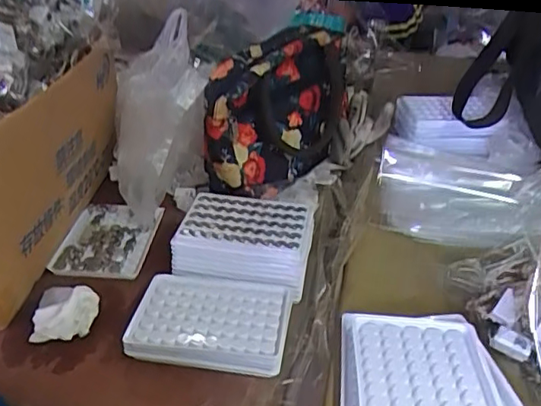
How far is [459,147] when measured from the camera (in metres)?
0.702

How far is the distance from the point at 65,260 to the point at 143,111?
0.178 metres

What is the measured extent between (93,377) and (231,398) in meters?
0.114

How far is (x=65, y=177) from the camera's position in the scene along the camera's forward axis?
1.918 ft

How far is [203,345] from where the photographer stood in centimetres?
45.3

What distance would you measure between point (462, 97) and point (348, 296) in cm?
36.0

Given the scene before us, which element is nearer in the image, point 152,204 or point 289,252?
point 289,252

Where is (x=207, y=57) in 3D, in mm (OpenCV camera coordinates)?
(-93, -213, 823)

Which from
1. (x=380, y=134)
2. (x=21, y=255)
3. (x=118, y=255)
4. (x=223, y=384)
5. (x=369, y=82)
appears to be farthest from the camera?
(x=369, y=82)

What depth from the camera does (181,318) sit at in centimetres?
48.2

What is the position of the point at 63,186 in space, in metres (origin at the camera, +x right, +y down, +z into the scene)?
(-0.212, -0.017, 0.579)

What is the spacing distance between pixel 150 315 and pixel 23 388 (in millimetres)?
112

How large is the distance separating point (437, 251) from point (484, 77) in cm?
32.3

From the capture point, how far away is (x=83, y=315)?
1.622 feet

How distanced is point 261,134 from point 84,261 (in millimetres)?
242

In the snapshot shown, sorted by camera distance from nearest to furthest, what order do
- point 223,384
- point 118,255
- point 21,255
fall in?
point 223,384, point 21,255, point 118,255

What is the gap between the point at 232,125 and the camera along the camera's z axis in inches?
23.70

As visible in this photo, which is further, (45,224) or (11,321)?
(45,224)

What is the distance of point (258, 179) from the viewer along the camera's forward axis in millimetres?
633

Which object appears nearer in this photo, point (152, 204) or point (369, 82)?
point (152, 204)

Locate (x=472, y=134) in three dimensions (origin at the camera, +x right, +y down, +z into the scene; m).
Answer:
(0.249, -0.085, 0.694)

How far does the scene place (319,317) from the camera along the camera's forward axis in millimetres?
510

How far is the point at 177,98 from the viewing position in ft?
1.934
